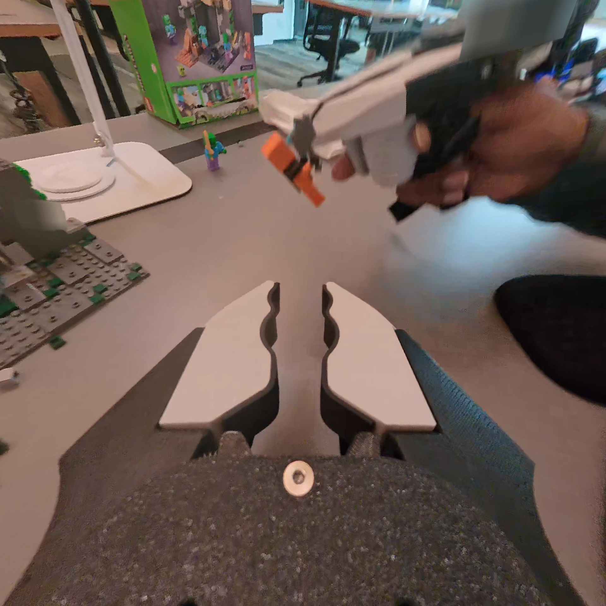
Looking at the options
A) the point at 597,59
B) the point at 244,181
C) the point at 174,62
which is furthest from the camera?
the point at 597,59

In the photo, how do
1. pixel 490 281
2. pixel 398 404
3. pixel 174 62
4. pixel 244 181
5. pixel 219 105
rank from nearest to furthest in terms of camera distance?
pixel 398 404
pixel 490 281
pixel 244 181
pixel 174 62
pixel 219 105

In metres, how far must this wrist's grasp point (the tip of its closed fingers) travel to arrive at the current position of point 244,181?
0.271

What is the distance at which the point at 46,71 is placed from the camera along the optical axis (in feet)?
3.926

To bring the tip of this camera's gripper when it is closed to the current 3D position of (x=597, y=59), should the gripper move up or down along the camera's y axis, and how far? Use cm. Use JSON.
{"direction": "up", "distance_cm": 53.9}

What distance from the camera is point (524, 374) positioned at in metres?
0.209

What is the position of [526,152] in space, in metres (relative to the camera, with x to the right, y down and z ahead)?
(0.147, -0.099, 0.167)

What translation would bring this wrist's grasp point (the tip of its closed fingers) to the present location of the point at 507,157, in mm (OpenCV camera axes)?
(138, -88, 26)

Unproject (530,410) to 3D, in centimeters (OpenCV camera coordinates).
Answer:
(17.0, 8.1, 19.1)

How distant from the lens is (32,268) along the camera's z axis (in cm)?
21.6

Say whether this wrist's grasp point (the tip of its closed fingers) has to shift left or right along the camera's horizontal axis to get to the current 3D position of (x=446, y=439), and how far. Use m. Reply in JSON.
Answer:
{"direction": "right", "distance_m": 0.035}

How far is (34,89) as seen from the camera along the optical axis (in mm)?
1689

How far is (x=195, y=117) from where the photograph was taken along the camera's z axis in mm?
434

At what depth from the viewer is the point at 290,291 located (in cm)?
23.7

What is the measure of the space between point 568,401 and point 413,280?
0.152 meters

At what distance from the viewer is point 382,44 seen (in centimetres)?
304.3

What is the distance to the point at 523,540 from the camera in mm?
45

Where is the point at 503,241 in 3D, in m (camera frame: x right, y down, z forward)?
(0.257, -0.079, 0.326)

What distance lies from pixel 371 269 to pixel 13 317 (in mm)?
302

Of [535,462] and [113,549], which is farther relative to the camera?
[535,462]

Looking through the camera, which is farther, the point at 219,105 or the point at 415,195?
the point at 219,105

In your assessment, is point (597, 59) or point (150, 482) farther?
point (597, 59)

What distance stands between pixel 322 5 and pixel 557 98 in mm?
3359

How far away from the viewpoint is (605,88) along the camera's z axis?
523mm

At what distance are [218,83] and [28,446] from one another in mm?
551

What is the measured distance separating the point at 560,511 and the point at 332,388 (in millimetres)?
197

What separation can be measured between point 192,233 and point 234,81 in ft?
1.234
